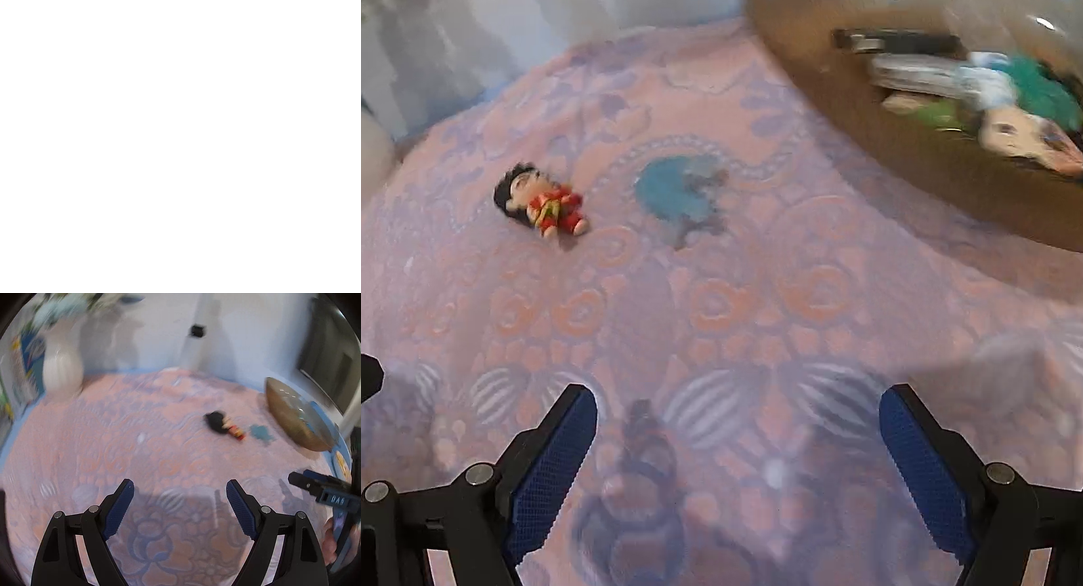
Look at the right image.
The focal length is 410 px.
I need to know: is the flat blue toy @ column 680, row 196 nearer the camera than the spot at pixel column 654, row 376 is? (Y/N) N.
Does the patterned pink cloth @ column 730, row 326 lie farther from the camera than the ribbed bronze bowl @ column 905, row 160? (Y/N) Y.
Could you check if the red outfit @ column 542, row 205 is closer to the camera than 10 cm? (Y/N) N.
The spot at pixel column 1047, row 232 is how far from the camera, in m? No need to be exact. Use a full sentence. Seen from the camera, the spot at pixel column 1047, row 232 lies at a depth of 0.09 m.
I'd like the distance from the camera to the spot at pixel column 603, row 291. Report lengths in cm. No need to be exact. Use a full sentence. The range from the camera to the spot at pixel column 603, row 291 is 17 cm.
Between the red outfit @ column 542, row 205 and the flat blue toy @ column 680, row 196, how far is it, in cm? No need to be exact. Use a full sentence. A straight line from the flat blue toy @ column 680, row 196 to the red outfit @ column 542, row 205 would be 7 cm long.
